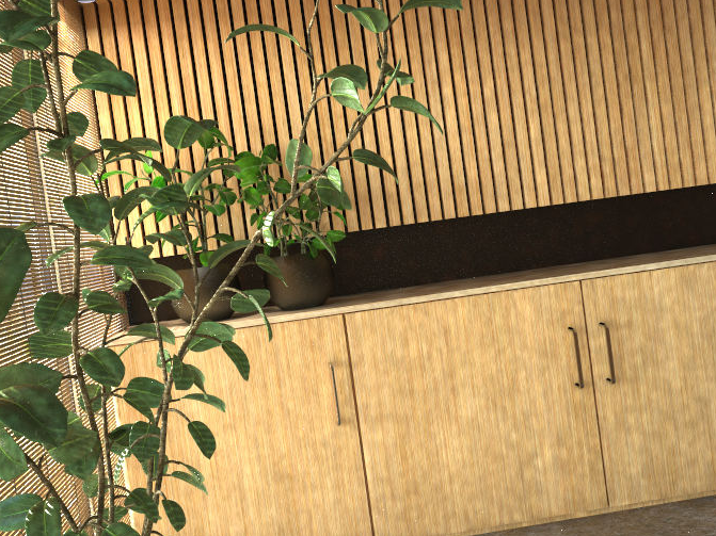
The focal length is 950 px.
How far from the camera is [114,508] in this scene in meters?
3.10

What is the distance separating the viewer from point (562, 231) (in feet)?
18.6

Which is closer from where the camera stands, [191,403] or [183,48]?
[191,403]

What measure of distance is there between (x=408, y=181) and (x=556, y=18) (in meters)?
1.29

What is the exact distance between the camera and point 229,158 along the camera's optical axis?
5.31 metres

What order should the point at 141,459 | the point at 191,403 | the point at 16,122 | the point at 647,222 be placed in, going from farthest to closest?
the point at 647,222, the point at 191,403, the point at 16,122, the point at 141,459

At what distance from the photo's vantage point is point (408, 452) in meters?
4.82

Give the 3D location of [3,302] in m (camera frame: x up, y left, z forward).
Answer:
(-0.07, 0.76, 2.05)

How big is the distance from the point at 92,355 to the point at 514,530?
301 cm

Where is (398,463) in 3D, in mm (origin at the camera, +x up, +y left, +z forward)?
(-993, -207, 4816)

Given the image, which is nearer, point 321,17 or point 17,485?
point 17,485

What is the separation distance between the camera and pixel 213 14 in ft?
17.3

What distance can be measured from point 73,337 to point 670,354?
336 centimetres

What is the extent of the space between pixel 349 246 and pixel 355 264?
113mm

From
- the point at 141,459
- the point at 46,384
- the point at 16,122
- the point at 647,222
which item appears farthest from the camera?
the point at 647,222

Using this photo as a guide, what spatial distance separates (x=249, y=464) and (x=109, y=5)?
2.61 metres

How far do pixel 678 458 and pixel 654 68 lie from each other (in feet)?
7.40

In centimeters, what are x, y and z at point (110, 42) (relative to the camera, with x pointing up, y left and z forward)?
(125, 136, 525)

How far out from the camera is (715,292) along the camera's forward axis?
4.91 meters

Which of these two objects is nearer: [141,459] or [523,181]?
[141,459]

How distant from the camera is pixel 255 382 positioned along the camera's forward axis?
4.75m

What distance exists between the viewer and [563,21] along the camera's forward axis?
5418 mm

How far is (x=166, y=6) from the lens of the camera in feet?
17.3
